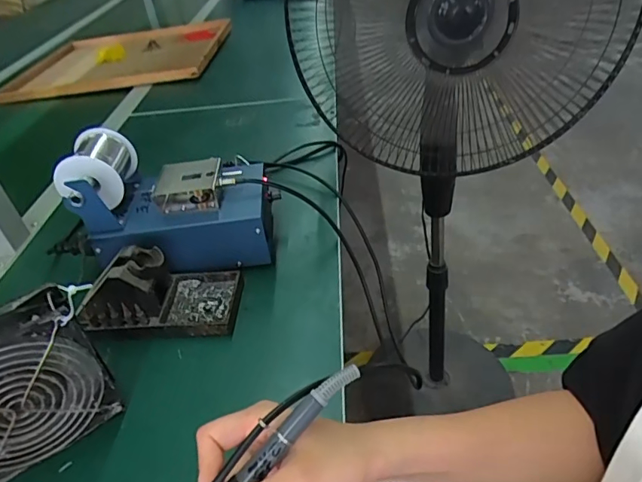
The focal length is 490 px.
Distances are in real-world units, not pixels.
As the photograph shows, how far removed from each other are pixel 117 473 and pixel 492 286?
134.9cm

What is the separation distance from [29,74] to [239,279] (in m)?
1.294

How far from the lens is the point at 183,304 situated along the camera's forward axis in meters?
0.493

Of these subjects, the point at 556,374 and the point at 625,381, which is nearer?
the point at 625,381

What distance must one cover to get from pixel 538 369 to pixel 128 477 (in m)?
1.147

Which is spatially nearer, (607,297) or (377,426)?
(377,426)

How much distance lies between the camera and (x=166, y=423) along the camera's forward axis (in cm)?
39.8

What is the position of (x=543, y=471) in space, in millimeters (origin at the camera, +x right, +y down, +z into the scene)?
(152, 157, 332)

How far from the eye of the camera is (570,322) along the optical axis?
1356 mm

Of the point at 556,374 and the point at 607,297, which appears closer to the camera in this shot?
the point at 556,374

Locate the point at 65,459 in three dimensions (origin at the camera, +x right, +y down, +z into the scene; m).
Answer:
(-0.198, 0.170, 0.377)

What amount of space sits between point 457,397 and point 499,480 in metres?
0.883

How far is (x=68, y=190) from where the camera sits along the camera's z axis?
0.465 metres

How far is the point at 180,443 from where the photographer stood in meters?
0.384

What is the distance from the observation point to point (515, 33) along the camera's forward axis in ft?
1.800

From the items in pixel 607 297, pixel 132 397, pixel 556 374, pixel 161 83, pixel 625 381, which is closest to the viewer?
pixel 625 381

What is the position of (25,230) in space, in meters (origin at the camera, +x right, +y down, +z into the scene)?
(-0.380, -0.014, 0.626)

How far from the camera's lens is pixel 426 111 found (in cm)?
62.4

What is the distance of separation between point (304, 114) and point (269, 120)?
0.197 ft

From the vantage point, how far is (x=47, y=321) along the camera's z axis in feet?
1.087

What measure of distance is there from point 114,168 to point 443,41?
435 mm

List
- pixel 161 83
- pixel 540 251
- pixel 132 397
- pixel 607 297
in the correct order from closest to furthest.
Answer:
pixel 132 397, pixel 161 83, pixel 607 297, pixel 540 251

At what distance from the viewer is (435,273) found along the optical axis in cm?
98.3
